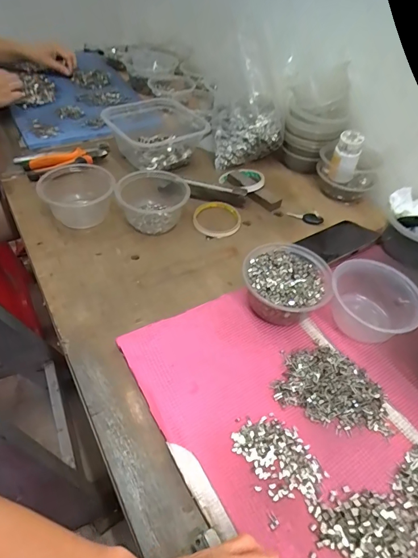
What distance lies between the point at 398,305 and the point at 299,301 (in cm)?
18.1

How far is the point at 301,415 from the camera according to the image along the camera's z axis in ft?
1.329

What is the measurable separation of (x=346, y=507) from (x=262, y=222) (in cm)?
43.6

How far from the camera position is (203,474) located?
0.358 metres

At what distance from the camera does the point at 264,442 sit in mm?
378

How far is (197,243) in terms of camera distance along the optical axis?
0.599 m

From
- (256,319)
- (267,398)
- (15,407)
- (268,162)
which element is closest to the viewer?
(267,398)

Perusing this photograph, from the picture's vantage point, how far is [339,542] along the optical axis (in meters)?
0.326

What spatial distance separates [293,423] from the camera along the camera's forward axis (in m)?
0.398

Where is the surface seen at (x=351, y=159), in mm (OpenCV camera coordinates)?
(251, -210, 651)

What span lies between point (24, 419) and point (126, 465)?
88.5 centimetres

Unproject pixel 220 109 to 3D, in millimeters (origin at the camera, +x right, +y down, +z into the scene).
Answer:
(23, -356, 778)

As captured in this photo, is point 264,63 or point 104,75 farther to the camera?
point 104,75

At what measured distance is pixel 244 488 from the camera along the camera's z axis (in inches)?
13.86

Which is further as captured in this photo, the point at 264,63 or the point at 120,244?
the point at 264,63

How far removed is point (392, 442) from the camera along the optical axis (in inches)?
15.45

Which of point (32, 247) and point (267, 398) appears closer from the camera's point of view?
point (267, 398)

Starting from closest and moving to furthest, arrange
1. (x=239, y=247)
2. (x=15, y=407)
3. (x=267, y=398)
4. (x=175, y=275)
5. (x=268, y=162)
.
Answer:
(x=267, y=398) → (x=175, y=275) → (x=239, y=247) → (x=268, y=162) → (x=15, y=407)

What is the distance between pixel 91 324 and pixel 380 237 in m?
0.472

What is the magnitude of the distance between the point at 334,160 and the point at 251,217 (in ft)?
0.606

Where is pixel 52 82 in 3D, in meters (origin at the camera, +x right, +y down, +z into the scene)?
(-0.396, -0.498, 0.937)

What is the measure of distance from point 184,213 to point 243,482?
424 millimetres

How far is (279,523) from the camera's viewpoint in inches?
13.12
